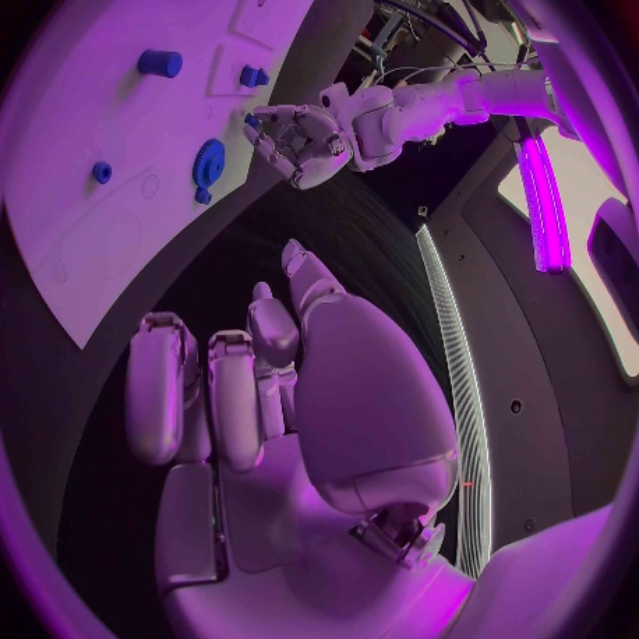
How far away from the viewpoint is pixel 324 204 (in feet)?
4.382

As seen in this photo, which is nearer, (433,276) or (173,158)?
(173,158)

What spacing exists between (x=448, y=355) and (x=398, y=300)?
32.30 inches

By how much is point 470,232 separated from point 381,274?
1577 mm

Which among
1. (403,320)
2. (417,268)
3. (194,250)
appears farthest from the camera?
(417,268)

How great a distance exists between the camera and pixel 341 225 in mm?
1349

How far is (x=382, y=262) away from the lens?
1.524 meters

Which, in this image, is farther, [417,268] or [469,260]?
[417,268]

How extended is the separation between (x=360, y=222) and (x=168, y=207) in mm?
1656

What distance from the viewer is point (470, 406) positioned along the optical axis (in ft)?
4.075

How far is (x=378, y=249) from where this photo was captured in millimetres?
1594

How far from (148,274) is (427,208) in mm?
3435

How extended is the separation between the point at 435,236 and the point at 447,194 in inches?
29.39

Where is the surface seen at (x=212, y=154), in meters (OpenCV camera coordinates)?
(-0.145, -0.183, 0.194)

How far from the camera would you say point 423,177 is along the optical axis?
7.656 feet

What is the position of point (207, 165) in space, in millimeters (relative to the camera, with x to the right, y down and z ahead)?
(-152, -170, 196)

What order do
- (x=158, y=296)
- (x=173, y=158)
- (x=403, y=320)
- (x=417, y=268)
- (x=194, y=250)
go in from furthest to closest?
1. (x=417, y=268)
2. (x=403, y=320)
3. (x=194, y=250)
4. (x=158, y=296)
5. (x=173, y=158)

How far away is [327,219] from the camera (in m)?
1.252

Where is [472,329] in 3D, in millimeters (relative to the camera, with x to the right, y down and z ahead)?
(1496, 78, 1482)

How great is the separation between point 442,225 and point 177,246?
3.100 m

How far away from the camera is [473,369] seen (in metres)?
1.332

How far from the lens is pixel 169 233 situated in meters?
0.207
